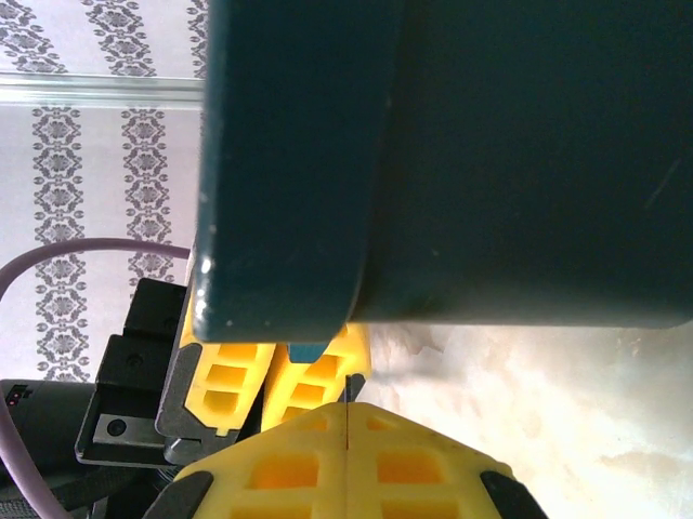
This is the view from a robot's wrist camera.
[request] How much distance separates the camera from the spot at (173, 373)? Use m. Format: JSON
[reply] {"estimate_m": 0.118}
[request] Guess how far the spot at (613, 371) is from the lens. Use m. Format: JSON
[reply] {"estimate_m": 0.102}
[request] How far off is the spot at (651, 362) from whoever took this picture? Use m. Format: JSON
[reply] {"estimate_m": 0.093}
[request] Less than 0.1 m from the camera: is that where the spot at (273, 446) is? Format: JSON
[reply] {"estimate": true}
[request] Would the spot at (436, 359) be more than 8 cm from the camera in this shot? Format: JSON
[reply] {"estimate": true}
